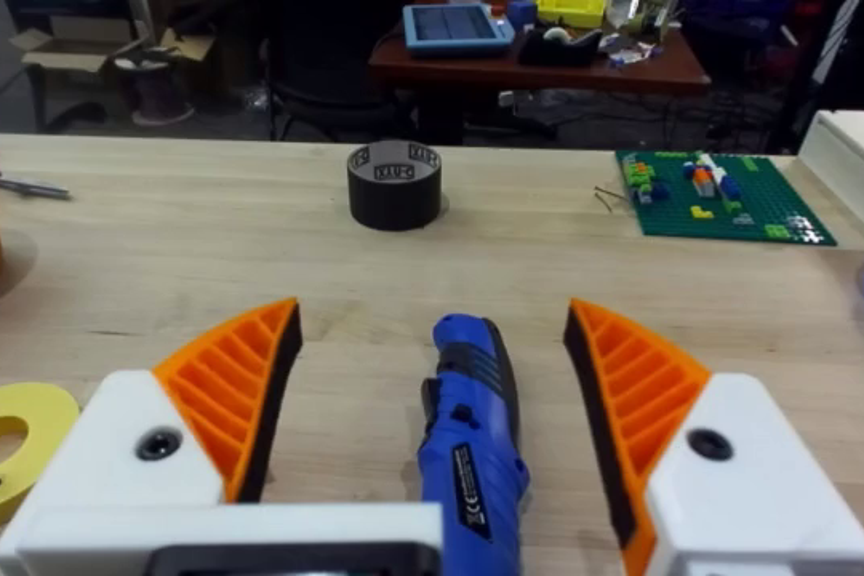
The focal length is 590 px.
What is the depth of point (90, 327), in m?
0.416
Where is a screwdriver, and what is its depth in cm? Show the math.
Pixel: (469, 452)
Endpoints: (419, 444), (519, 444)
Span in the image = 519 - 419 = 100 px
True span: about 5.1 cm
Distance from the camera = focal length * true span / span in the image = 590 * 5.1 / 100 = 30.1 cm
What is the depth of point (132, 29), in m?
3.002
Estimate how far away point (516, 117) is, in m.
2.857
